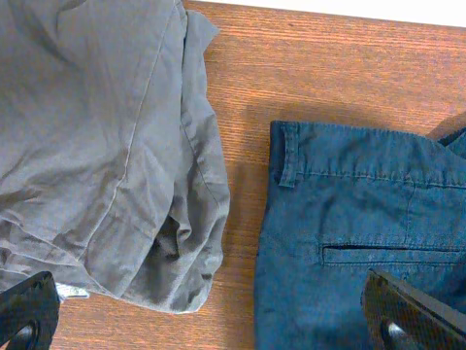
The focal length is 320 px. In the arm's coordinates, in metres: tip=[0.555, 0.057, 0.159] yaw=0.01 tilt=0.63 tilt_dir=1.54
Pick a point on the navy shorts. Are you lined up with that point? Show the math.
Navy shorts: at (396, 202)
Spot straight below the gripper: (204, 254)
Gap right in the picture ≈ 0.145 m
Gap up in the picture ≈ 0.039 m
Picture right, in the arm's axes = (cos(yaw), sin(yaw)) = (cos(0.01), sin(0.01)) = (1.000, 0.010)
Picture up, in the arm's axes = (-sin(yaw), cos(yaw)) = (-0.010, 1.000)
Move = gap right · picture right + gap up · picture up = 0.145 · (1.000, 0.010) + 0.039 · (-0.010, 1.000) = (0.145, 0.040) m
New position = tip + move = (0.555, 0.057) + (0.145, 0.040) = (0.700, 0.097) m
Length of the move = √(0.145² + 0.040²) = 0.150 m
Lined up (within 0.02 m)? 0.150 ≥ 0.02, so no
